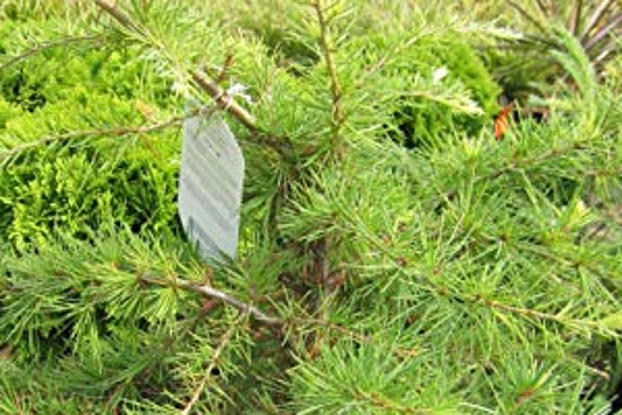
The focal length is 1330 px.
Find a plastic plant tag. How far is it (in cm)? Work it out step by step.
Pixel: (210, 185)
Opposite edges: (208, 117), (214, 258)
Size in the image = √((214 − 208)² + (258 − 117)²) = 141 px
True size ≈ 10.6 cm
Distance = focal length × true size ÷ size in the image = 1330 × 10.6 ÷ 141 = 100.0 cm
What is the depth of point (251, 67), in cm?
101.6
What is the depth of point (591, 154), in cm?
99.6
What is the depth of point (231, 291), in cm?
99.7
